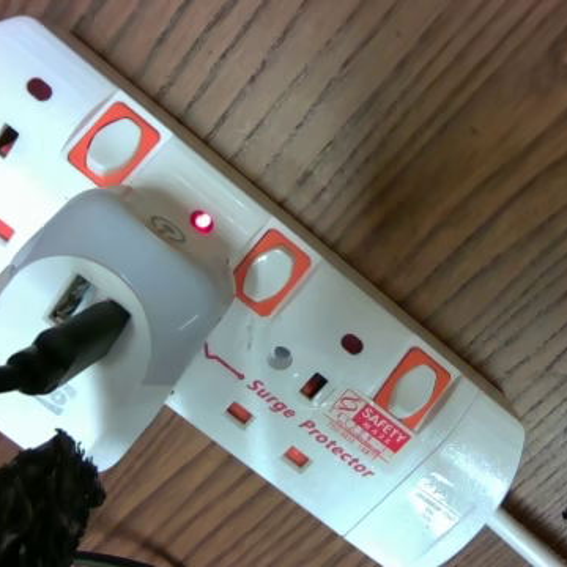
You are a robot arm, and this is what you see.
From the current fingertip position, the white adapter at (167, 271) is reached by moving 38 mm left, 27 mm up and 30 mm forward.
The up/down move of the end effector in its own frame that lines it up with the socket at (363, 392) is 21 mm down.
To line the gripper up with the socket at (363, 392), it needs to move 6 mm right.
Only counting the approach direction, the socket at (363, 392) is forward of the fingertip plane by 50 mm.
